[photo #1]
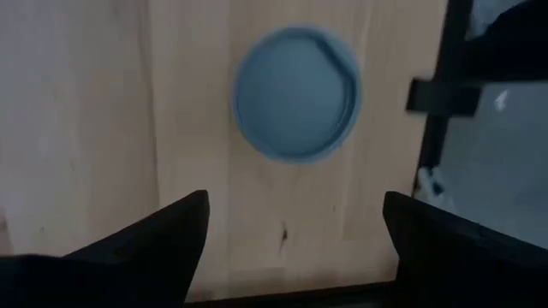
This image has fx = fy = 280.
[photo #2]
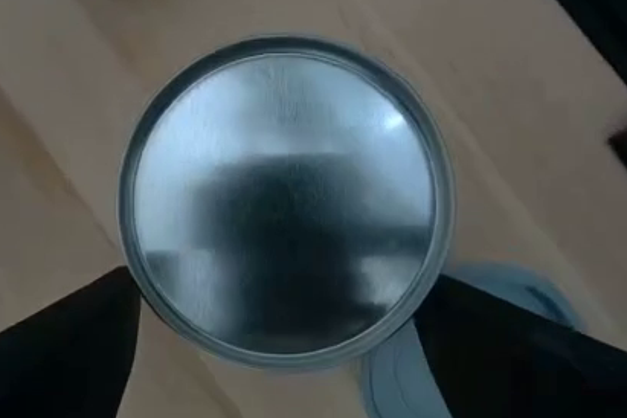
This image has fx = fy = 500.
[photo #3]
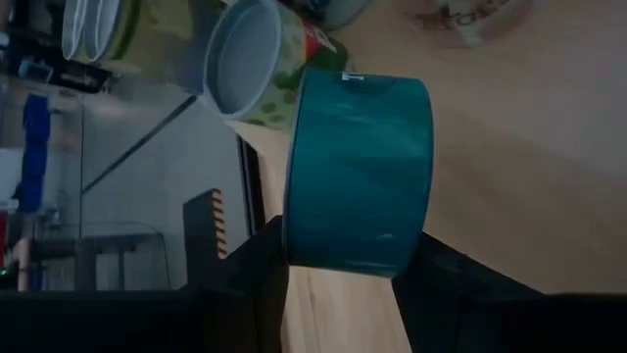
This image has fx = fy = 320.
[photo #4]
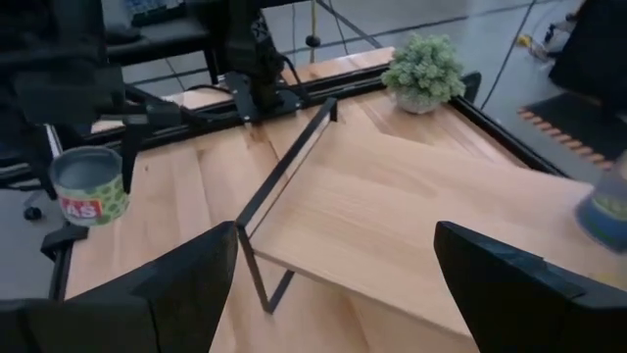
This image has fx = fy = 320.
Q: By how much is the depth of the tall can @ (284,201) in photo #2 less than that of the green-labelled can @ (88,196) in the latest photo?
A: 21.9 centimeters
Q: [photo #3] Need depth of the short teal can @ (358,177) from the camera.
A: 7.6 centimeters
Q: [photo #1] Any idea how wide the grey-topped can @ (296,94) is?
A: 5.9 centimeters
